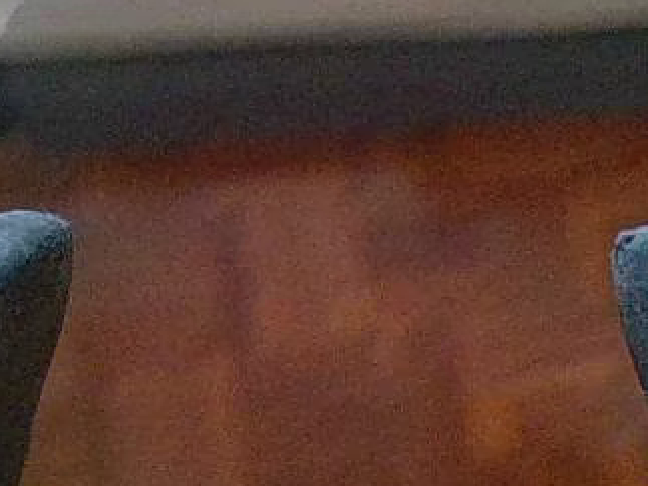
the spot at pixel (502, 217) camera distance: 0.795 meters
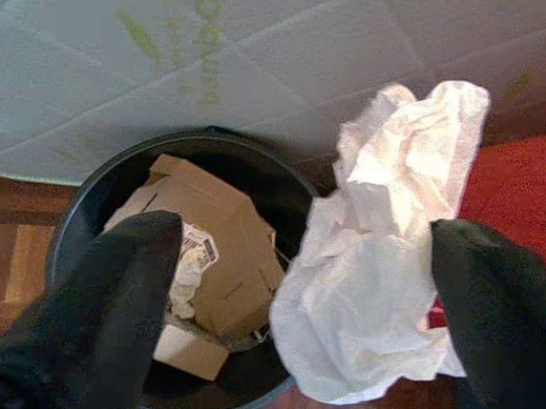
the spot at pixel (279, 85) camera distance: 0.318 meters
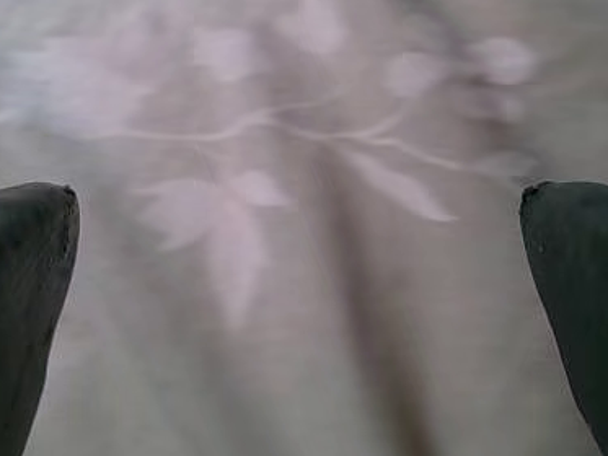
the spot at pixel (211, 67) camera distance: 0.187 meters
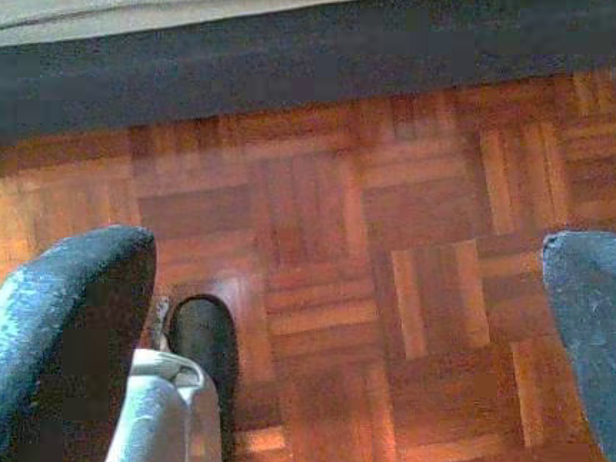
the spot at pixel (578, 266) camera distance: 0.086 meters
